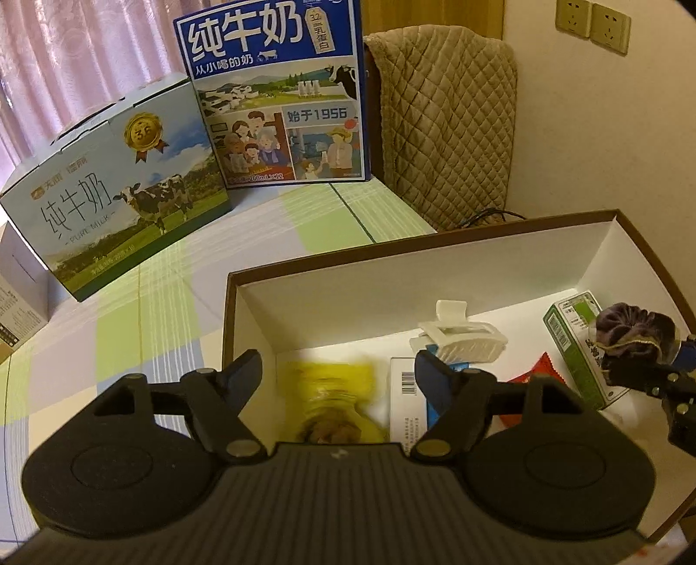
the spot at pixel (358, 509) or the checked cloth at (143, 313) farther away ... The checked cloth at (143, 313)
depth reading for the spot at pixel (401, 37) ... 41.3 centimeters
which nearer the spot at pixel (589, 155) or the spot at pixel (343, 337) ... The spot at pixel (343, 337)
